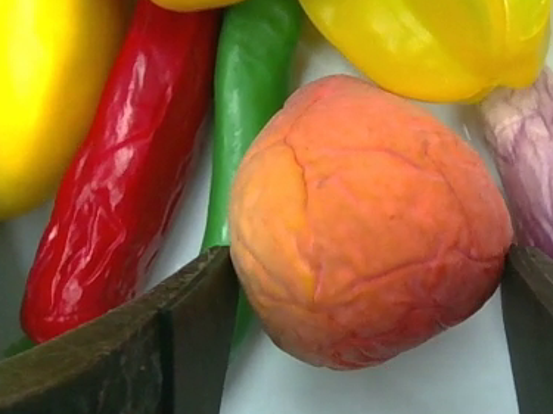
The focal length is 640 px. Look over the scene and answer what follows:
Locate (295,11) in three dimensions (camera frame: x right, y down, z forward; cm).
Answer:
(0.5, -5.1, 16.7)

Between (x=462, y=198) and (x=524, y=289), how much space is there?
2.2cm

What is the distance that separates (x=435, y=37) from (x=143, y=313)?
3.26 inches

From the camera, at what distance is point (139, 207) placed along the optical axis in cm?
16.9

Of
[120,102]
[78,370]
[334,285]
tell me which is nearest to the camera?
[78,370]

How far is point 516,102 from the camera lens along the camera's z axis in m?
0.155

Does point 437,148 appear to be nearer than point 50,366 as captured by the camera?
No

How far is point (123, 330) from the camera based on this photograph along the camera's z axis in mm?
100

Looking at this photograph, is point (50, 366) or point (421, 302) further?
point (421, 302)

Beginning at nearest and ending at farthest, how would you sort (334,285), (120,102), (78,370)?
(78,370) < (334,285) < (120,102)

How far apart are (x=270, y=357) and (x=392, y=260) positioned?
0.261 feet

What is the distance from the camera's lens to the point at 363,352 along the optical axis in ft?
0.417

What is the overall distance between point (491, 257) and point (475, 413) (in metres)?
0.071

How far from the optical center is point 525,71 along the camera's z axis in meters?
0.137

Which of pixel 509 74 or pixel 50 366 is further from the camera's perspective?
pixel 509 74

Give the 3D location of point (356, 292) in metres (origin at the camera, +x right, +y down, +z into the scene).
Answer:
(0.015, 0.016, 0.119)

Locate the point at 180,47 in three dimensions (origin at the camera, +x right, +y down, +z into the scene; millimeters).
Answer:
(-24, -41, 168)

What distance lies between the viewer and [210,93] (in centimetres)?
17.5

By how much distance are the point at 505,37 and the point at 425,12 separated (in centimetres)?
1.8

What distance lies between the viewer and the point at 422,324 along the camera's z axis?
124mm

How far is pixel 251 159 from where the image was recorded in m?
0.136

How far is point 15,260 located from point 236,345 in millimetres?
66

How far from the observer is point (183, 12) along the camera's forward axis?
0.168m
